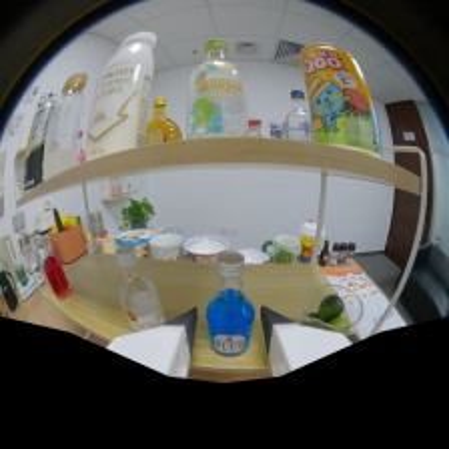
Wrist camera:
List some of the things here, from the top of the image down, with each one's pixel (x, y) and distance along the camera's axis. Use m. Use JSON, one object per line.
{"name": "clear glass bottle", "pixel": [217, 107], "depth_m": 0.079}
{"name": "clear glass bottle", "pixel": [299, 119], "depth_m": 0.157}
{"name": "clear glass bottle", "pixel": [161, 129], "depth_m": 0.184}
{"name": "green potted plant", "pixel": [139, 213], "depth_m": 1.290}
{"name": "white bowl", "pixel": [203, 247], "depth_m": 0.549}
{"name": "white bowl", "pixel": [165, 247], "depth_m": 0.527}
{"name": "white bowl", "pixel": [251, 255], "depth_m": 0.581}
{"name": "clear glass bottle", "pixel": [333, 259], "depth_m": 0.545}
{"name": "clear glass bottle", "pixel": [141, 305], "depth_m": 0.126}
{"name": "glass bowl", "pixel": [353, 313], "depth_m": 0.108}

